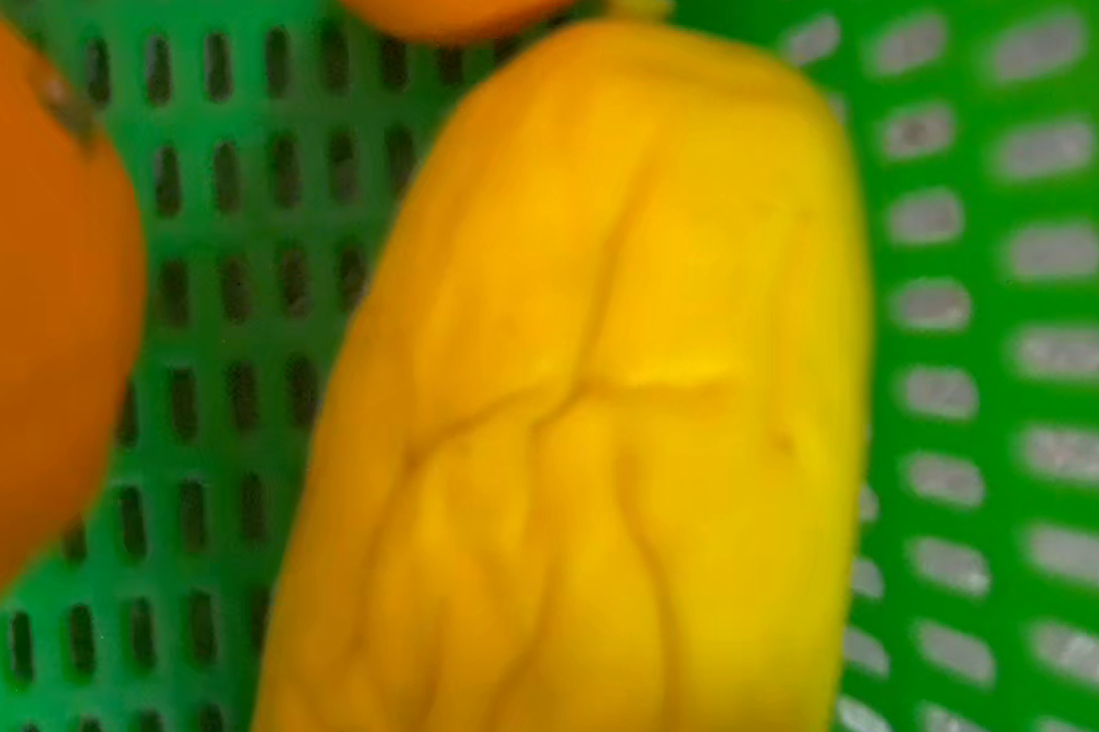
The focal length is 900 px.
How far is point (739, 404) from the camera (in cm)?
7.3
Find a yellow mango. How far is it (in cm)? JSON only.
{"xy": [549, 568], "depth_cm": 7.1}
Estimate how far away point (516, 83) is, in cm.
7.8
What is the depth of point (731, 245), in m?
0.074
